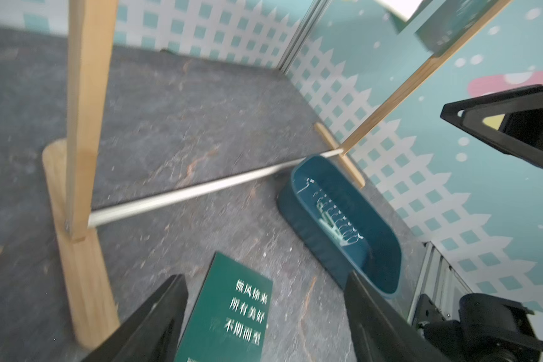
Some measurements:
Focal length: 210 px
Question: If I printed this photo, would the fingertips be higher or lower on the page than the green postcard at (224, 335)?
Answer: In the photo, the fingertips appear higher than the green postcard at (224, 335).

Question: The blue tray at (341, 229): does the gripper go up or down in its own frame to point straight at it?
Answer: It's down in the gripper's frame.

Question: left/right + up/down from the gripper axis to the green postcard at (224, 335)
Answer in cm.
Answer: Move 4.5 cm left and 17.6 cm down.

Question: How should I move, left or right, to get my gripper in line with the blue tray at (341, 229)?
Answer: It's right for the blue tray at (341, 229).

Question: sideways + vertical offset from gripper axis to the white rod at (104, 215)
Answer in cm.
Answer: Shift 17.8 cm left and 6.4 cm down.

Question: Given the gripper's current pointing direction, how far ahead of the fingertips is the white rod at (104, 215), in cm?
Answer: Looks like 12.5 cm.

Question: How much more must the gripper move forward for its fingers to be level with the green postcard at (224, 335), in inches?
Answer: Approximately 2.7 in.

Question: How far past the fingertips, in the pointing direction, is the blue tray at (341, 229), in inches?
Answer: 10.8 in or so.

